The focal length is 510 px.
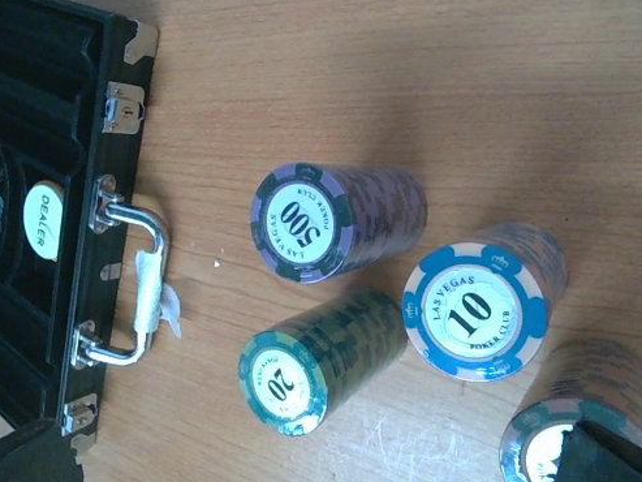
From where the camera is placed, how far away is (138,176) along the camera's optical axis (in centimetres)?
30.7

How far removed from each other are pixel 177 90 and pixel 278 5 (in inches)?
2.98

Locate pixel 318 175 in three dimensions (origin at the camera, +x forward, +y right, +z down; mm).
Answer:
(163, -1, -21)

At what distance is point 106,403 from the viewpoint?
353 millimetres

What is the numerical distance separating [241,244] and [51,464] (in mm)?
192

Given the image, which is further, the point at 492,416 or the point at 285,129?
the point at 285,129

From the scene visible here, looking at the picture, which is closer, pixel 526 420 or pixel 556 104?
pixel 526 420

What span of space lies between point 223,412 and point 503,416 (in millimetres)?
160

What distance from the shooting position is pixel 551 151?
0.190 metres

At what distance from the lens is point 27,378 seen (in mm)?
367

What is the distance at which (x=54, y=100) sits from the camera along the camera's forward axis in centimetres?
31.5

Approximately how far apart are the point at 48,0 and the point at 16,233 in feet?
0.546

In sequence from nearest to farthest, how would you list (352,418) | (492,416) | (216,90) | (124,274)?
1. (492,416)
2. (352,418)
3. (216,90)
4. (124,274)

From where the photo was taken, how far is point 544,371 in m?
0.166

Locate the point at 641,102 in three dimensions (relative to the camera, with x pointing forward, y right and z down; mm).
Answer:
(174, 107, -46)

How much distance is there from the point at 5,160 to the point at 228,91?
0.623 ft

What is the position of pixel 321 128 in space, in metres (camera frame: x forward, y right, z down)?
(0.239, 0.000, -0.052)

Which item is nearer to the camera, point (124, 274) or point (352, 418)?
point (352, 418)

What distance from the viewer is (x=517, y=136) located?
19.5 cm

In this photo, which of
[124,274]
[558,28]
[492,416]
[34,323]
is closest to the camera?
[558,28]

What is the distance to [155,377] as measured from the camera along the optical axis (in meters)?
0.321

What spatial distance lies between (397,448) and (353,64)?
0.176 metres

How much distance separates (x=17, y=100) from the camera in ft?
1.146
